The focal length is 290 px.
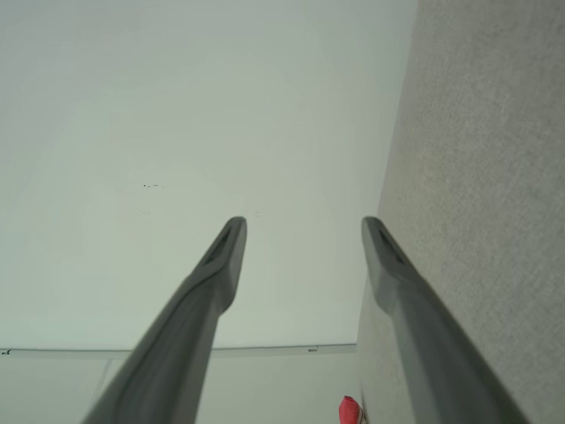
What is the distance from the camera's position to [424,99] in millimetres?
285

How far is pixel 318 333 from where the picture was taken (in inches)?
42.98

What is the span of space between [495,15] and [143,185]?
737mm

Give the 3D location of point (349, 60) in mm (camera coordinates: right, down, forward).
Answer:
(125, -284, 524)

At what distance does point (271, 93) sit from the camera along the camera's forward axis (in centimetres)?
57.0

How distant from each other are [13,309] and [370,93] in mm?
1376

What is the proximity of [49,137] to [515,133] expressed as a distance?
33.33 inches

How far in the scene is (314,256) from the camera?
2.753 feet

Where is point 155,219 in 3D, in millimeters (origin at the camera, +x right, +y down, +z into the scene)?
(-339, 18, 784)

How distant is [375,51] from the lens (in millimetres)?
511

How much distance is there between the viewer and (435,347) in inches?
2.37

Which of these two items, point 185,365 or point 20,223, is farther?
point 20,223

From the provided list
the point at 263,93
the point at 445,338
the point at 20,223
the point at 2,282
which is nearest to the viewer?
the point at 445,338

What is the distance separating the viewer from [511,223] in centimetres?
16.4

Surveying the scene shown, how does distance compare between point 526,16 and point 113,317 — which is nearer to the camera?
point 526,16

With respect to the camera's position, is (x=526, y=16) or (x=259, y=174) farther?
(x=259, y=174)

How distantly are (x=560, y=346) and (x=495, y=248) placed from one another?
63 mm

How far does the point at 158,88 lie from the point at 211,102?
109mm

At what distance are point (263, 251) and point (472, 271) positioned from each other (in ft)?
2.189

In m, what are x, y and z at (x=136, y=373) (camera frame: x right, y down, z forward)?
(-0.030, 0.033, 0.060)

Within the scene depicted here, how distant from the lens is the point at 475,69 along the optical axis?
0.634 ft

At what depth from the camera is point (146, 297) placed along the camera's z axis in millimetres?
983

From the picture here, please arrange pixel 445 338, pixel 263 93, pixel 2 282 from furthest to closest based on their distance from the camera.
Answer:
pixel 2 282, pixel 263 93, pixel 445 338
